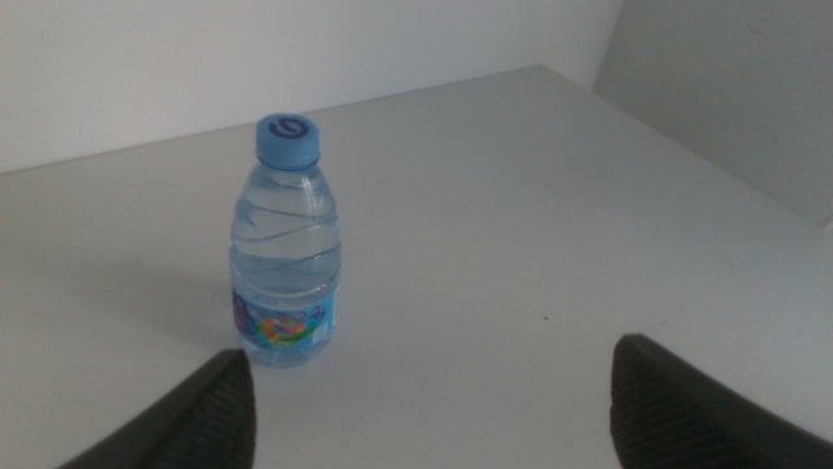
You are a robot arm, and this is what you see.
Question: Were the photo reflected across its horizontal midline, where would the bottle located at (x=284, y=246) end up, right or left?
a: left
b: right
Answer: a

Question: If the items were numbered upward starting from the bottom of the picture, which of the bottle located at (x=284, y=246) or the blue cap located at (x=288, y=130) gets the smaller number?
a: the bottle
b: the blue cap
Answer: a

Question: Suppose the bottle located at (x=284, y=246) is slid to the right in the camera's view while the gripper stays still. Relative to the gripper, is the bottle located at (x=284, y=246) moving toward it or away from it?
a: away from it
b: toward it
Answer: b

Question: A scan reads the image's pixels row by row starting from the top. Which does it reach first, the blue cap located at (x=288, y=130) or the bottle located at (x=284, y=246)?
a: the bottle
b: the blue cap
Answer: b

